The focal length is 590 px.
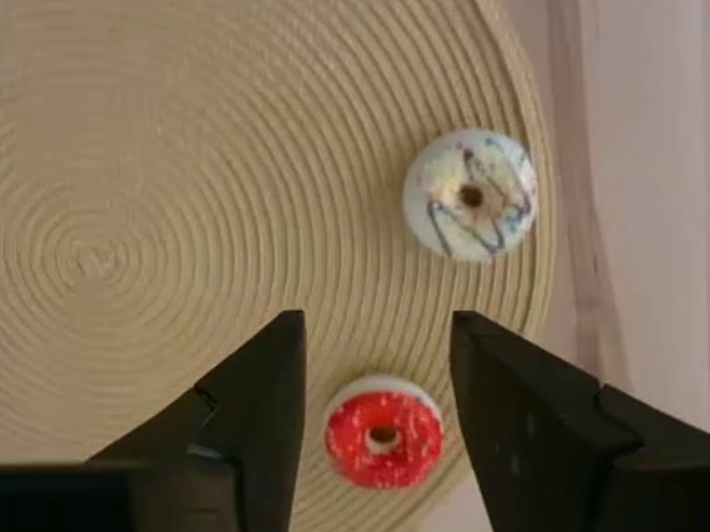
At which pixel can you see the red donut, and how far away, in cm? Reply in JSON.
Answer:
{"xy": [384, 434], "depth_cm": 24.8}

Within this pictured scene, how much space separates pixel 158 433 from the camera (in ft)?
0.206

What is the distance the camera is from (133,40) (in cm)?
21.5

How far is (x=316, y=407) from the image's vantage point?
0.257 m

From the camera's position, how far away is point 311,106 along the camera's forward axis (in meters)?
0.222

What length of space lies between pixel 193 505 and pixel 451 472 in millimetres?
241

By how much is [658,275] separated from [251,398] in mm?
221

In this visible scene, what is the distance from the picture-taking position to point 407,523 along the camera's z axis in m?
0.274

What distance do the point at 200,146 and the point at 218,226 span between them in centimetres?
3.2

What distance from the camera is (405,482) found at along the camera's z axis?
247mm

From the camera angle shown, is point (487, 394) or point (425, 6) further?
point (425, 6)

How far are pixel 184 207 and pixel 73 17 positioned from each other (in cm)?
8.1

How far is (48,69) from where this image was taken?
21.7 cm

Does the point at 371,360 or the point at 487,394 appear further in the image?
the point at 371,360

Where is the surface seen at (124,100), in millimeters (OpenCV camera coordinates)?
(-88, -63, 221)

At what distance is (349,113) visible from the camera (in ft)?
0.733

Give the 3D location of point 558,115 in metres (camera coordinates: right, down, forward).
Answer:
(0.077, -0.058, 0.226)

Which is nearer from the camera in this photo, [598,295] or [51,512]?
[51,512]
